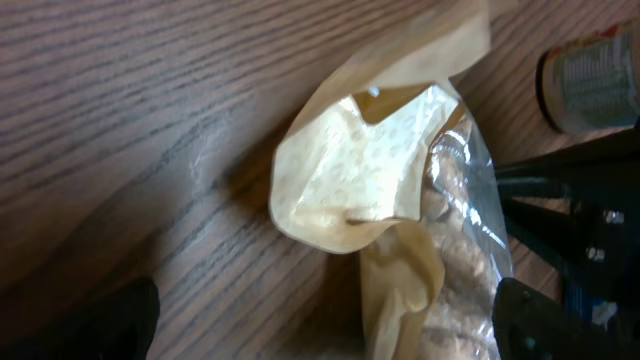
Input: In terms of depth, which comes first from the camera: the spot at pixel column 540, row 170 or the spot at pixel column 154, row 207?
Output: spot at pixel column 154, row 207
Input: For this image, determine the depth of the spot at pixel column 110, row 67. Answer in centimetres. Digits only.
Output: 11.0
Input: Determine whether the spot at pixel column 329, row 196 is located at a distance greater than 30 centimetres from the camera. Yes or no?
Output: No.
Input: I'd like the distance from the camera to the spot at pixel column 353, row 316. Answer in centimetres. Digits only.
Output: 14.9
Input: How far does the spot at pixel column 152, row 16 lie from the point of view of this shot, in centimetres? Digits only.
Output: 11.7
Input: What's the camera depth reading for the spot at pixel column 585, row 254, in centimetres? Digits only.
Output: 14.7
Input: Taking depth into account, what's the distance between the spot at pixel column 353, row 316 and the spot at pixel column 154, row 207, in centimetres? Digits only.
Output: 9.7
